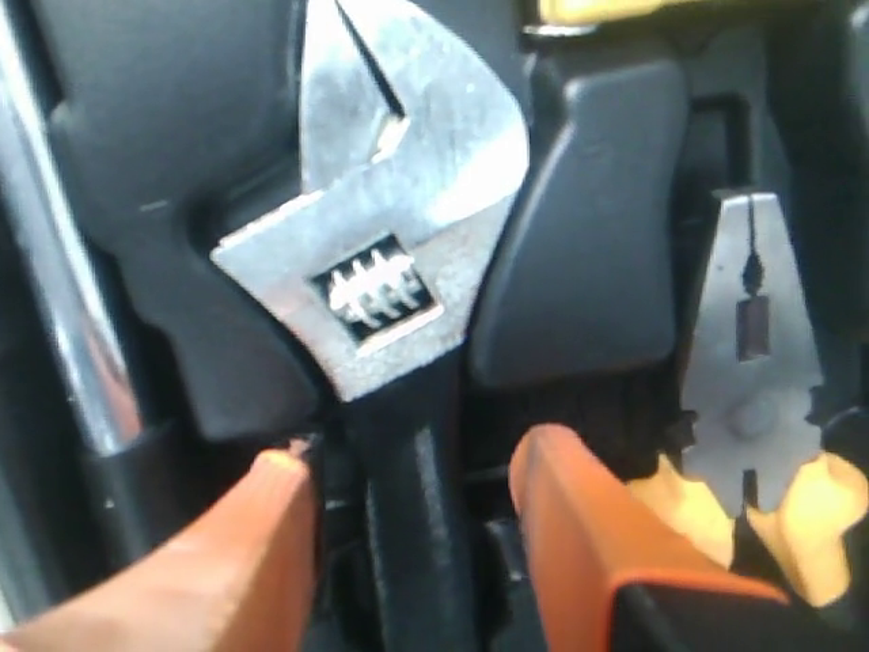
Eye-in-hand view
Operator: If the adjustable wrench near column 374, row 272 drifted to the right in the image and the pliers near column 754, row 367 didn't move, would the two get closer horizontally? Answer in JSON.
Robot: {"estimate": "yes"}
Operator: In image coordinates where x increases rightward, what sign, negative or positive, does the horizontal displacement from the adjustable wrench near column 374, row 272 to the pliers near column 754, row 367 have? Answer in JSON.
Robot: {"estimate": "positive"}
